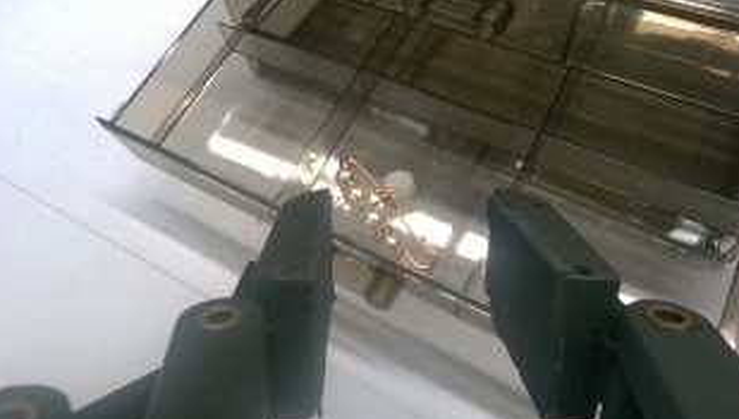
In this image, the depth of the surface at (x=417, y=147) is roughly 24 centimeters.
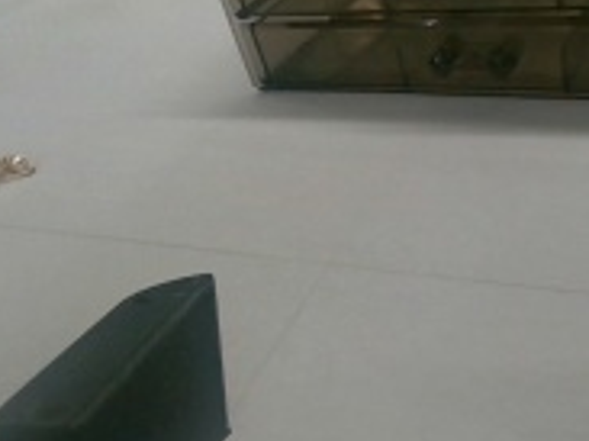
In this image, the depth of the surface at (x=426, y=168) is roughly 26 centimeters.
